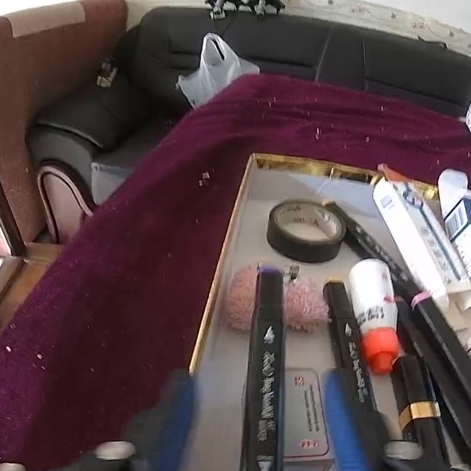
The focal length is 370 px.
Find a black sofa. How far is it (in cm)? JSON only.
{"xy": [315, 54], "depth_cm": 124.1}
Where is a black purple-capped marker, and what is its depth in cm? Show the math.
Location: (262, 422)
Opposite edges: (242, 432), (282, 434)
Apparent size = √((282 − 242)² + (434 − 432)²) = 40 px
Physical size ≈ 1.4 cm
Distance from the camera = focal length × physical size ÷ apparent size = 370 × 1.4 ÷ 40 = 12.9 cm
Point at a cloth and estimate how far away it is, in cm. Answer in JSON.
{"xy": [110, 302], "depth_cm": 21.3}
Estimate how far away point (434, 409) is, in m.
0.167
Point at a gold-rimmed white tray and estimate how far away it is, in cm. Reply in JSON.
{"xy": [224, 267], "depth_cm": 20.5}
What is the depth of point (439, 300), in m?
0.233
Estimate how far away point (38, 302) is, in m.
0.206
